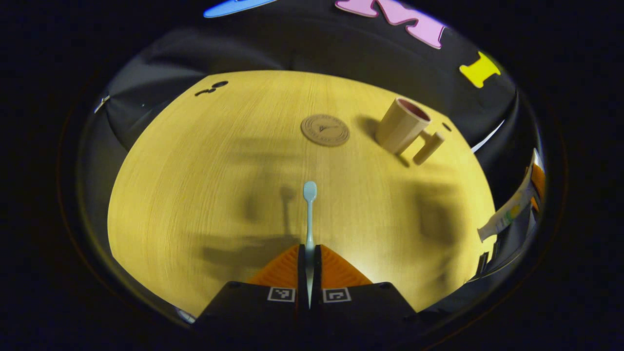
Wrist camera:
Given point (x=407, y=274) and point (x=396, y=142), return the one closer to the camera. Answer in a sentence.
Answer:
Of point (x=407, y=274) and point (x=396, y=142), the shallower in depth is point (x=407, y=274).
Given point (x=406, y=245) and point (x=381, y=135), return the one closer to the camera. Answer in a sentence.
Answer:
Of point (x=406, y=245) and point (x=381, y=135), the shallower in depth is point (x=406, y=245).
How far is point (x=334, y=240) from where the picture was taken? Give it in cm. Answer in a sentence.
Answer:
In camera coordinates, point (x=334, y=240) has a depth of 17.4 cm.
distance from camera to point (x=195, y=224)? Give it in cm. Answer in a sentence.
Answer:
Along the camera's viewing axis, point (x=195, y=224) is 15.7 cm out.
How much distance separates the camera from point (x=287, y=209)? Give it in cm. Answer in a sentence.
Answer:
The z-distance from the camera to point (x=287, y=209) is 18.9 cm.
